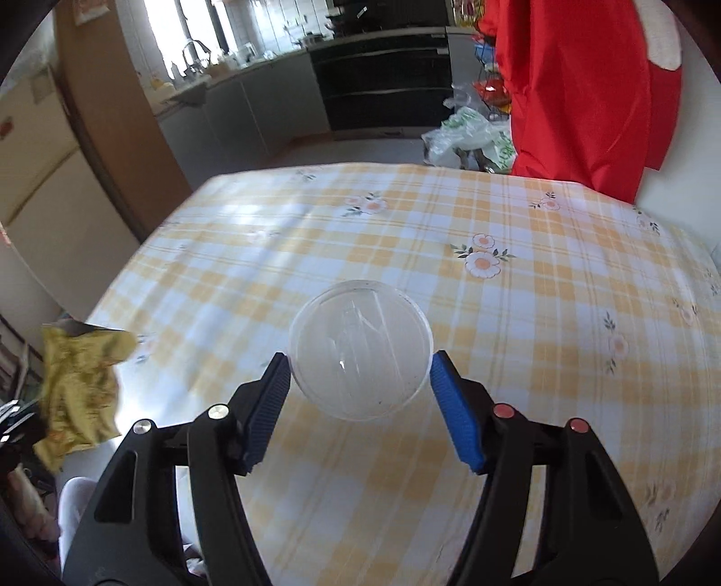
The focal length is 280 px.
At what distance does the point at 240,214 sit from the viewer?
454 mm

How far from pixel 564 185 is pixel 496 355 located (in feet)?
1.08

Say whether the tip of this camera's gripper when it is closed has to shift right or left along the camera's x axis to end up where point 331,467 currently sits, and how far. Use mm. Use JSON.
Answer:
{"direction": "left", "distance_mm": 24}

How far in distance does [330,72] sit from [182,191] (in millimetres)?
1240

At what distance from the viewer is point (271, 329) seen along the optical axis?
279 millimetres

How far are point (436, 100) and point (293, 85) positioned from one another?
101.1 cm

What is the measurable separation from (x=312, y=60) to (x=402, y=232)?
6.069ft

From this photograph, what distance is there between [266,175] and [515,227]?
19.41 inches

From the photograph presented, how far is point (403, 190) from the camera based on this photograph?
39.7cm

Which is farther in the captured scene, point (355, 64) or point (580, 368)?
point (355, 64)

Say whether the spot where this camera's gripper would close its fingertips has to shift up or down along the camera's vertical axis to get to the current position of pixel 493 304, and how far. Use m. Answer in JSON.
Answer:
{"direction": "up", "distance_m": 0.022}

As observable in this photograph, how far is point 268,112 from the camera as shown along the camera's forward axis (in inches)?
62.42

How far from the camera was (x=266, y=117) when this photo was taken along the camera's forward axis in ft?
5.20

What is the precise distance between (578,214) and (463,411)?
0.39 meters

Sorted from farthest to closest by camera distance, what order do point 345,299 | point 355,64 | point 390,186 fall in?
point 355,64 → point 390,186 → point 345,299

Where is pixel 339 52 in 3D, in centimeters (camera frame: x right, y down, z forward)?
(-13.8, -152.5, 129.7)

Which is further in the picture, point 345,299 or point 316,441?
point 316,441

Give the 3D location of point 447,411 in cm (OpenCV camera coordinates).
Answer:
(3.2, 4.5, 9.2)

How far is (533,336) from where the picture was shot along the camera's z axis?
8.50 inches

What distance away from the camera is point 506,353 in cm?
21.4

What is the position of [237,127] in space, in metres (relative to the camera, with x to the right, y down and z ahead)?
(-0.764, -0.999, 1.384)

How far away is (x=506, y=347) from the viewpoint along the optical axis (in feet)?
0.71

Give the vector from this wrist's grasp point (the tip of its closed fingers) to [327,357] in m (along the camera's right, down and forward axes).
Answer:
(-0.017, -0.005, -0.002)

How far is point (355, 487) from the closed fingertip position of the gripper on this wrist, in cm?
11.9

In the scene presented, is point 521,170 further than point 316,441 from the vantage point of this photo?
Yes

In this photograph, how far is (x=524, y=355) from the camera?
0.21 meters

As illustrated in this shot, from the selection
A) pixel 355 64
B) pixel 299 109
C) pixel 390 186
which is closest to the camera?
pixel 390 186
